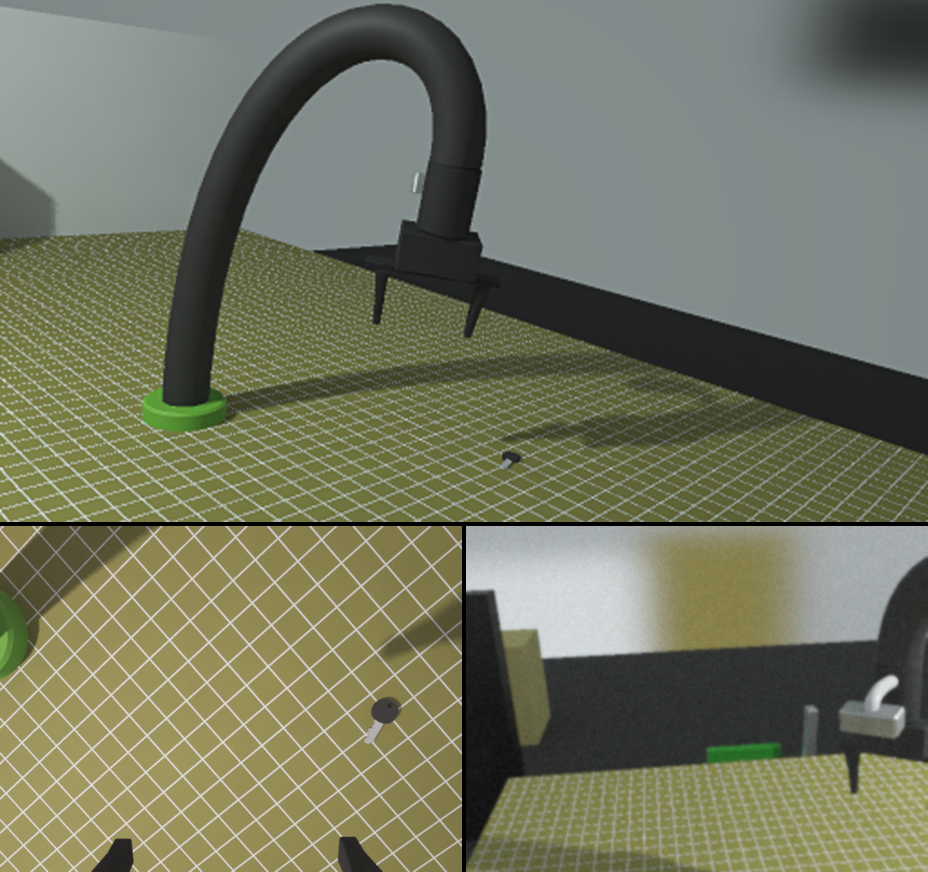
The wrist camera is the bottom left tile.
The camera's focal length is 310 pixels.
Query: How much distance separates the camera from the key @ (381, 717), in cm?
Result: Relative to the camera, the key @ (381, 717) sits at a depth of 26.3cm.
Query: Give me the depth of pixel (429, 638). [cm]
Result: Looking through the camera, pixel (429, 638) is about 25.6cm away.
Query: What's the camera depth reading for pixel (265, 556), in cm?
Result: From where the picture was taken, pixel (265, 556) is about 26.1cm away.
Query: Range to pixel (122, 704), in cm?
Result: The depth of pixel (122, 704) is 28.7cm.
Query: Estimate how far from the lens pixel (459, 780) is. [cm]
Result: Along the camera's viewing axis, pixel (459, 780) is 26.7cm out.
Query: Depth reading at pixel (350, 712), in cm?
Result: The range from the camera to pixel (350, 712) is 26.9cm.
